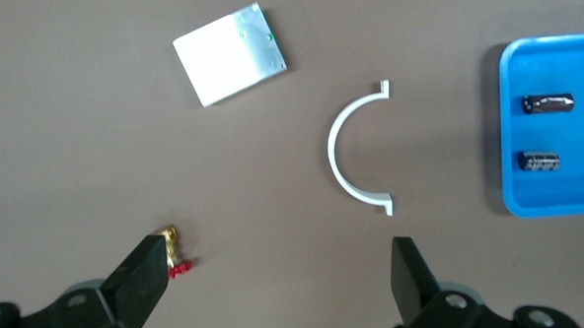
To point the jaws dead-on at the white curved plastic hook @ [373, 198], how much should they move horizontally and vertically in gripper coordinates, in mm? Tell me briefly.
Move 114 millimeters right and 98 millimeters down.
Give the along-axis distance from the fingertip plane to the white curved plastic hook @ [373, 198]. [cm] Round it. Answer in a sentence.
The axial distance from the jaws to the white curved plastic hook @ [373, 198] is 39 centimeters.
